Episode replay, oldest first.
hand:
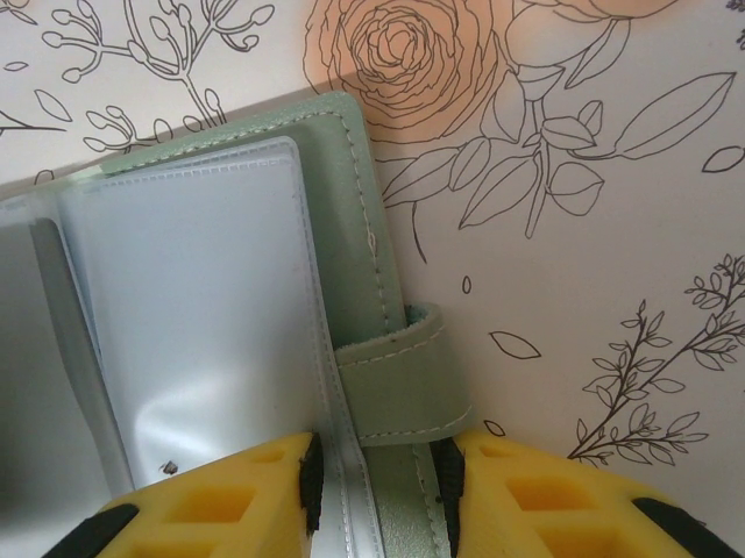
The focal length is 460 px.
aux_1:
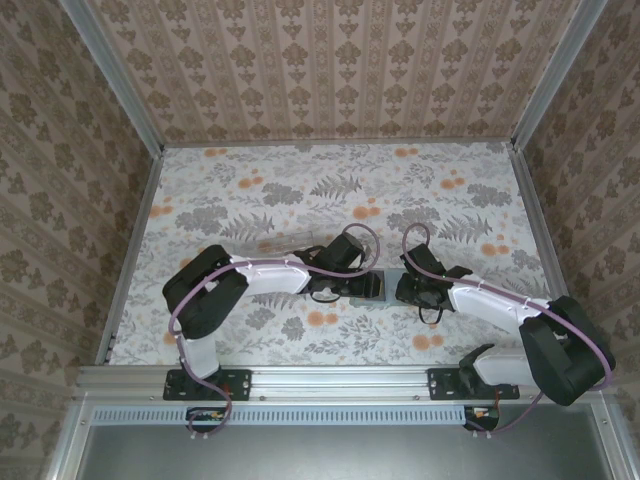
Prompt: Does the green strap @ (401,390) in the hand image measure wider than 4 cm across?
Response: No.

